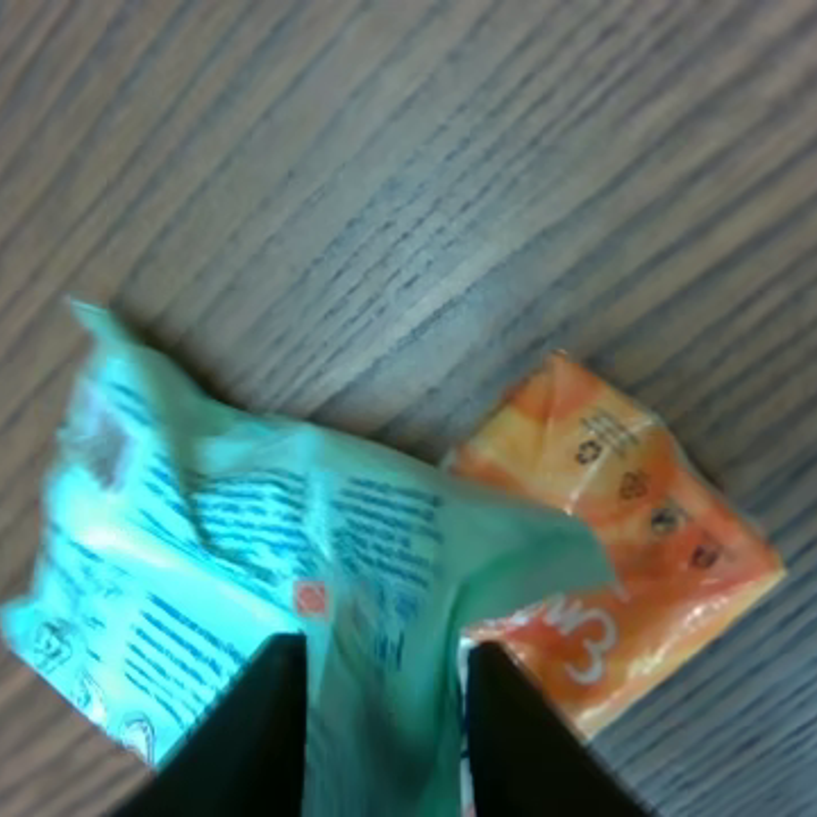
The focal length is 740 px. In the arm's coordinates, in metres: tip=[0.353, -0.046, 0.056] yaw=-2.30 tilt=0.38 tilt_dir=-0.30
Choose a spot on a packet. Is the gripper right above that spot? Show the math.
Packet: at (575, 450)
Going straight down, the gripper lands at: (441, 540)
Offset right in the picture ≈ 0.027 m
Offset up in the picture ≈ 0.023 m
Picture right, in the arm's axes = (cos(yaw), sin(yaw)) = (cos(-2.30), sin(-2.30)) = (-0.666, -0.746)
Picture up, in the arm's axes = (-sin(yaw), cos(yaw)) = (0.746, -0.666)
Move = offset right × picture right + offset up × picture up = 0.027 × (-0.666, -0.746) + 0.023 × (0.746, -0.666) = (-0.001, -0.035) m
Target = tip + move = (0.353, -0.046) + (-0.001, -0.035) = (0.352, -0.081) m
Length of the move = √((-0.001)² + (-0.035)²) = 0.035 m
Lined up (within 0.02 m)? 0.035 ≥ 0.02, so no
